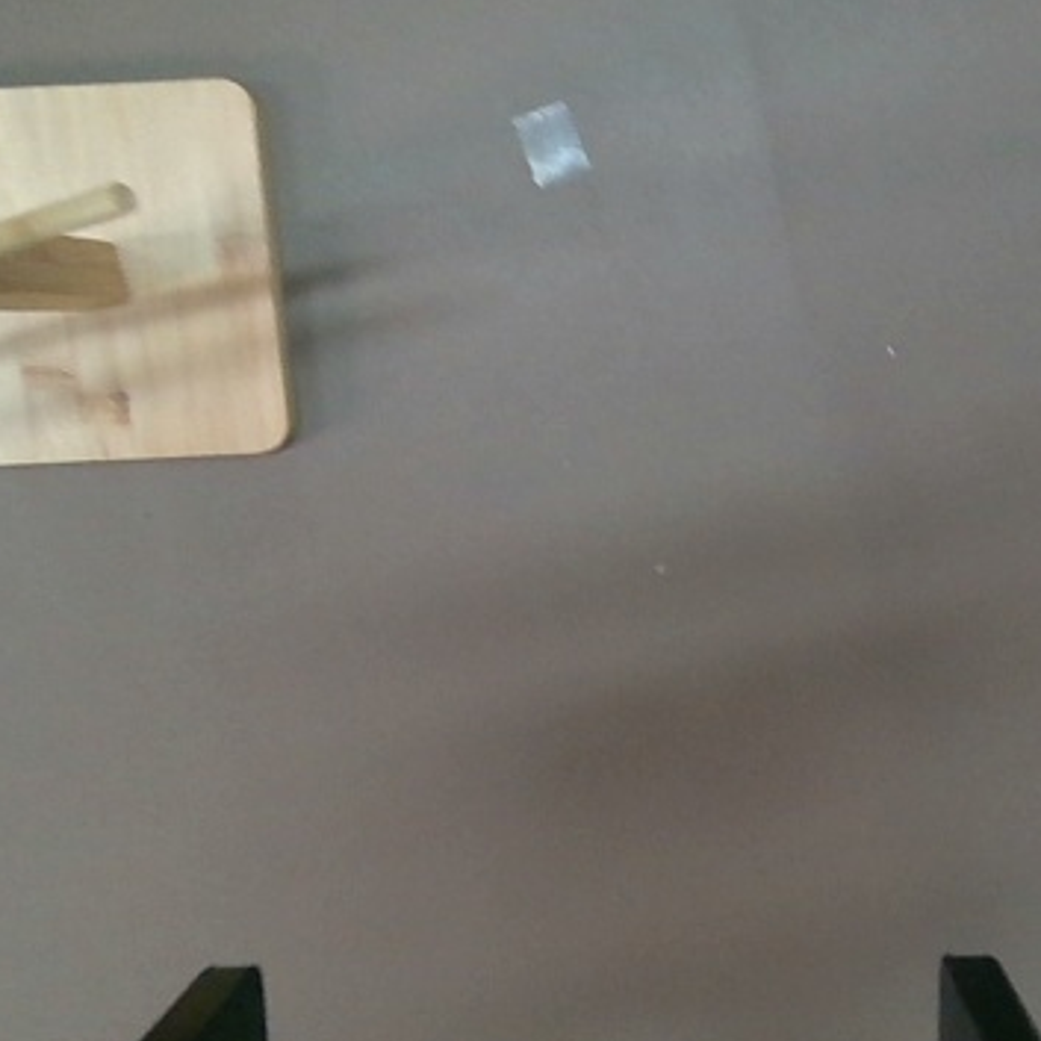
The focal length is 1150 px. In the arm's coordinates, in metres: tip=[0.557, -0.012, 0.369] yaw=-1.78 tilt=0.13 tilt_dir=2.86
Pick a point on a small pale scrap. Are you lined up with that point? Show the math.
Small pale scrap: pixel (549, 143)
Spot straight below the gripper: (665, 518)
Error right in the picture ≈ -0.047 m
Error up in the picture ≈ 0.165 m
Picture right, in the arm's axes = (cos(yaw), sin(yaw)) = (cos(-1.78), sin(-1.78)) = (-0.208, -0.978)
Picture up, in the arm's axes = (-sin(yaw), cos(yaw)) = (0.978, -0.208)
Move = error right · picture right + error up · picture up = -0.047 · (-0.208, -0.978) + 0.165 · (0.978, -0.208) = (0.171, 0.012) m
New position = tip + move = (0.557, -0.012) + (0.171, 0.012) = (0.728, 0.000) m
Length of the move = √(0.171² + 0.012²) = 0.171 m
Lined up (within 0.02 m)? 0.171 ≥ 0.02, so no
